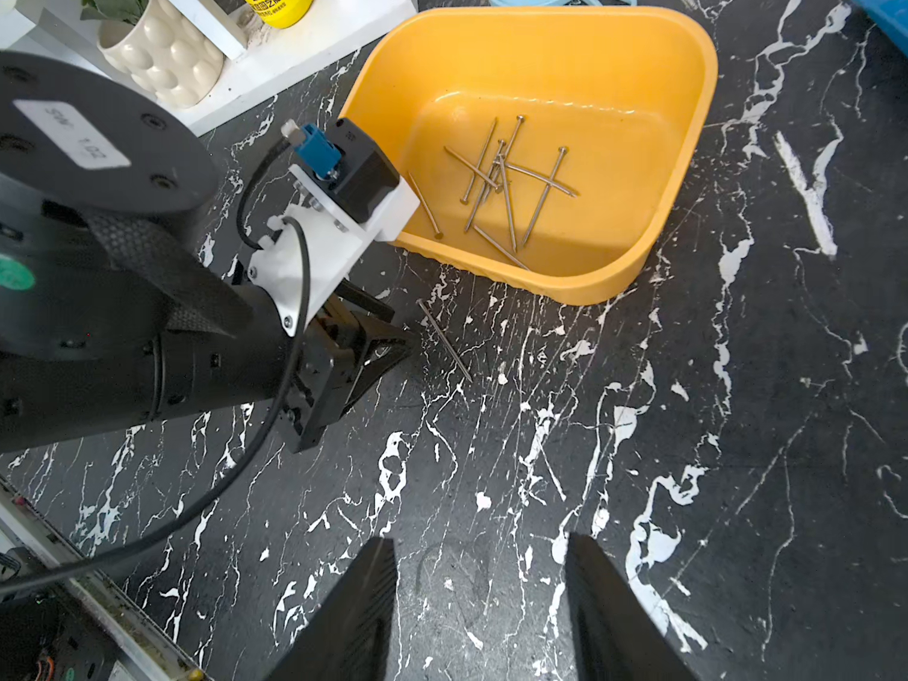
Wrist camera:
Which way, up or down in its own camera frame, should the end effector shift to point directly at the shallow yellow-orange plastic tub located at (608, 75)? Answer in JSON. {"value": "up"}
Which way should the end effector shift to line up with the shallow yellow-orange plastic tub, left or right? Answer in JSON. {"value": "right"}
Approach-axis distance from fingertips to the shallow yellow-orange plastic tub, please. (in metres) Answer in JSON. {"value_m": 0.25}
